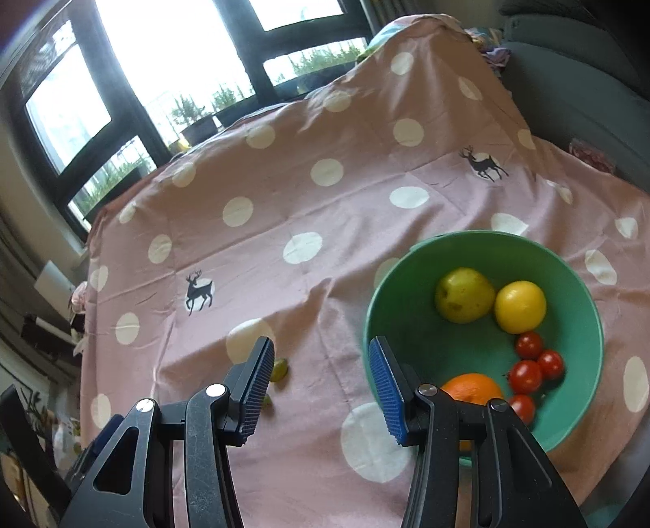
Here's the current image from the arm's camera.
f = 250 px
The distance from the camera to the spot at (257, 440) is 0.216m.
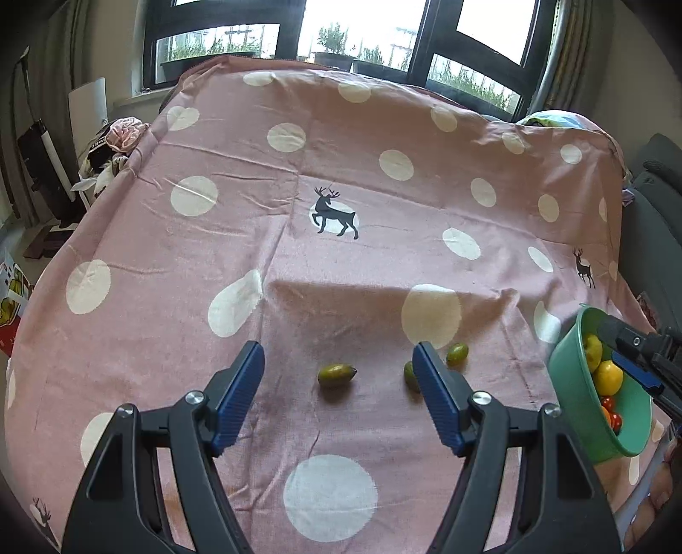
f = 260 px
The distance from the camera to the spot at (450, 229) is 0.386m.
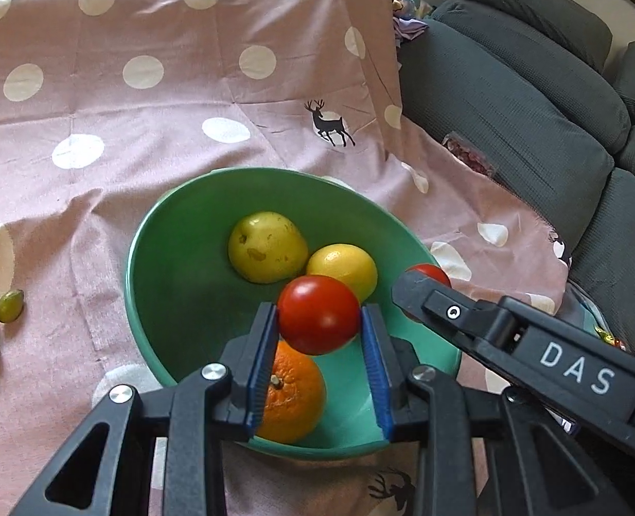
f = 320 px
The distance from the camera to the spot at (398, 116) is 0.582m.
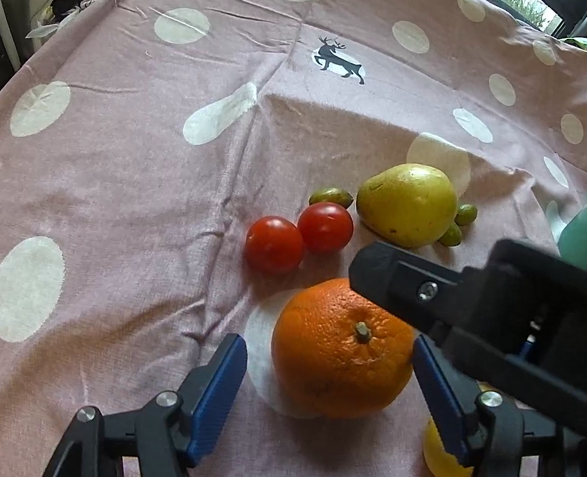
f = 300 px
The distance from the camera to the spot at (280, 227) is 0.155m.
